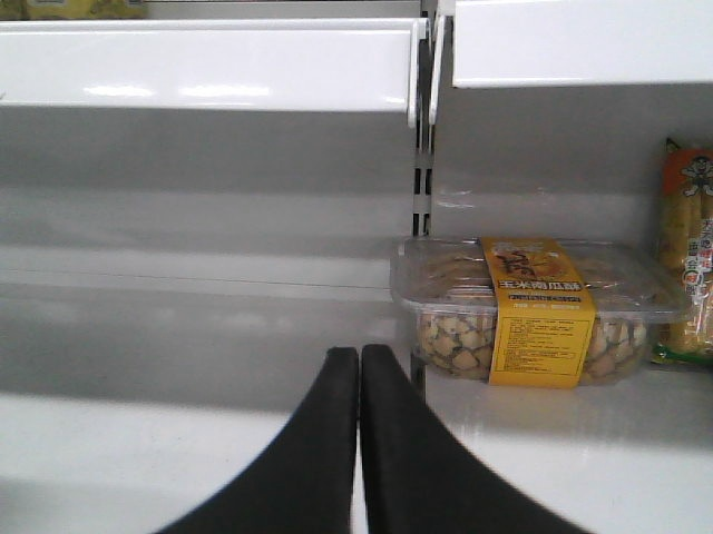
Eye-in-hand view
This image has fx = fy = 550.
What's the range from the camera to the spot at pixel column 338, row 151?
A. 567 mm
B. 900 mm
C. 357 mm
A
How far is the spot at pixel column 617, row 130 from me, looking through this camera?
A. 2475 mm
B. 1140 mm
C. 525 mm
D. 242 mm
C
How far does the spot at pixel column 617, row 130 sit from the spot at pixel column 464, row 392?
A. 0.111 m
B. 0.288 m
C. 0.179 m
B
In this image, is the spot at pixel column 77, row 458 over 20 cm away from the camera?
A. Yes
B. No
A
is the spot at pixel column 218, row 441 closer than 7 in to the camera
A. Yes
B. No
B
